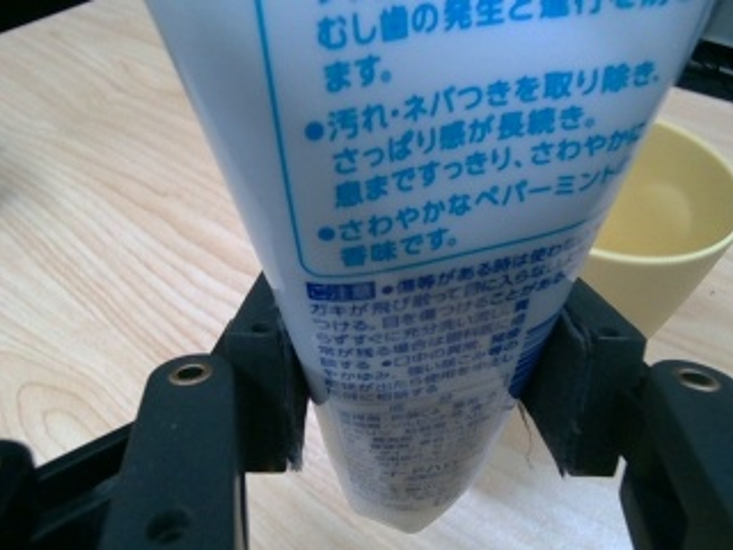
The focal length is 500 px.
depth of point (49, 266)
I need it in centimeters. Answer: 28.4 cm
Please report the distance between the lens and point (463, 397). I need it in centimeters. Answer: 8.0 cm
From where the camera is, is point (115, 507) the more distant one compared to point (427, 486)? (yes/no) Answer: no
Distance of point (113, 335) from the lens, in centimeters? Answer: 25.1 cm
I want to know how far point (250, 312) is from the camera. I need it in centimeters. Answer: 8.3 cm
